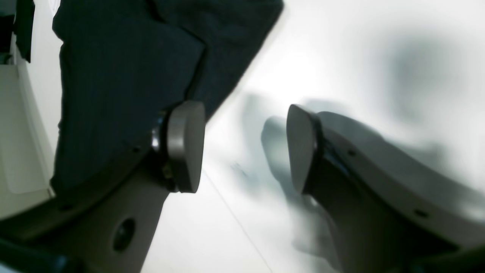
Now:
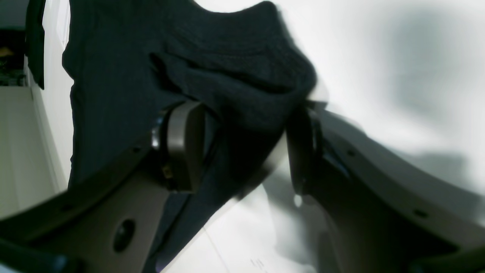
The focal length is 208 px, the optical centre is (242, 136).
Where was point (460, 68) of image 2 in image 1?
out of view
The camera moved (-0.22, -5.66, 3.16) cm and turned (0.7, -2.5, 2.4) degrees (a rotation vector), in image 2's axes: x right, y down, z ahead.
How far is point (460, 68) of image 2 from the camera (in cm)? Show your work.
Match in image 1: out of view, so can't triangulate
Depth by eye ≈ 7.1 cm
